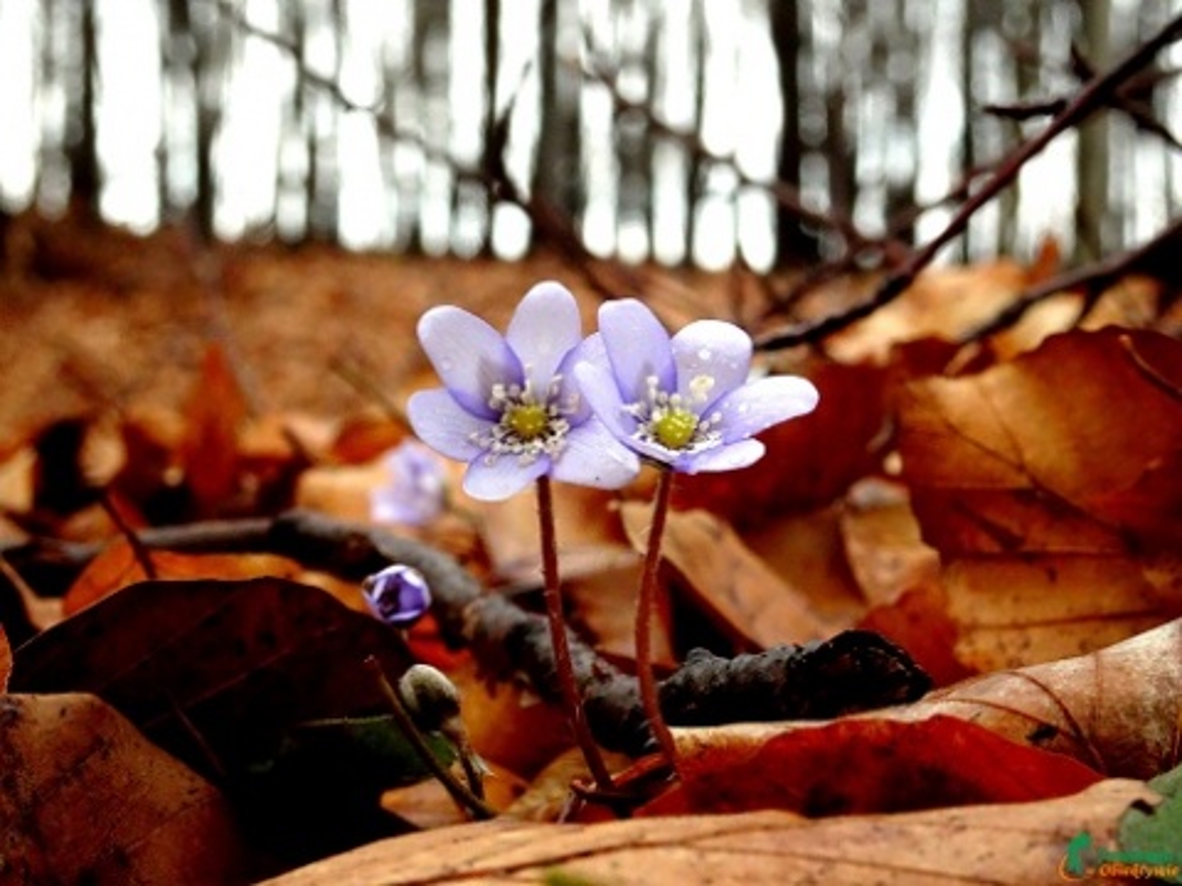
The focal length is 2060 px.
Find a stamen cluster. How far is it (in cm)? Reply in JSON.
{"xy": [525, 422], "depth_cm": 23.4}
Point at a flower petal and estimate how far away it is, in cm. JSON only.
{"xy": [469, 355], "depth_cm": 23.8}
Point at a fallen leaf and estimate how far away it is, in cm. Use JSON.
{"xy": [870, 766], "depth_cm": 21.5}
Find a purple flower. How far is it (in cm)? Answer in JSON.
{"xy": [683, 390], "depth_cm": 23.2}
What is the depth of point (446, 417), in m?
0.24
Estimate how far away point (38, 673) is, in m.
0.25
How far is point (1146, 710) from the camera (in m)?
0.23
